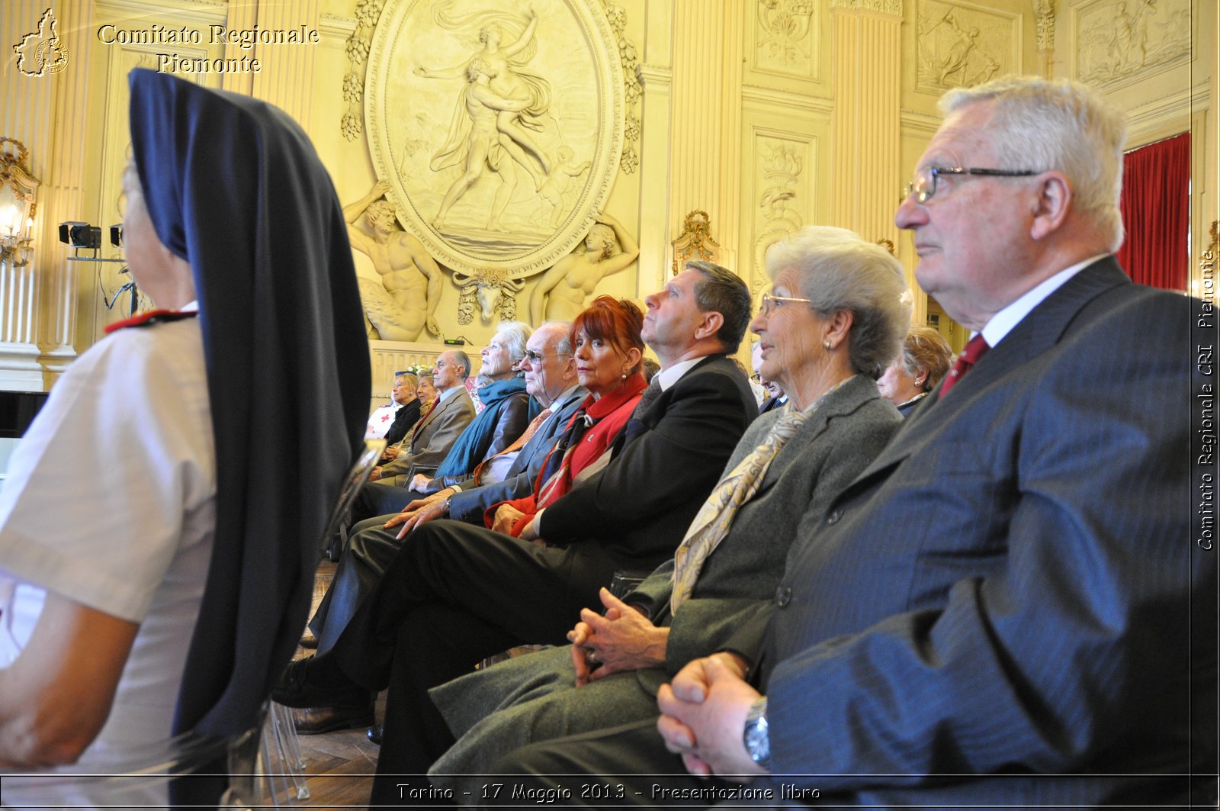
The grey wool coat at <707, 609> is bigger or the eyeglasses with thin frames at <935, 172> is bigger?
Looks like the grey wool coat.
